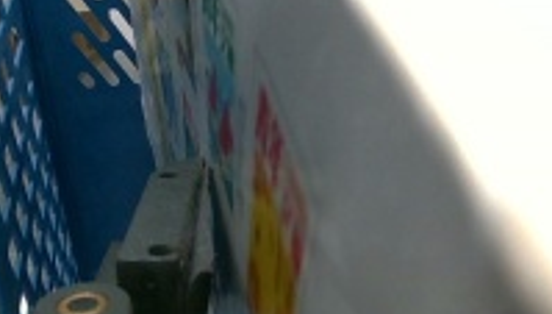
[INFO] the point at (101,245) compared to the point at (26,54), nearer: the point at (26,54)
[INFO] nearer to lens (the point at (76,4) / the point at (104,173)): the point at (76,4)
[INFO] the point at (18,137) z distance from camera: 20.4 cm
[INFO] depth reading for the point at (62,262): 26.8 cm
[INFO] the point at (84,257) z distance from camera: 31.9 cm
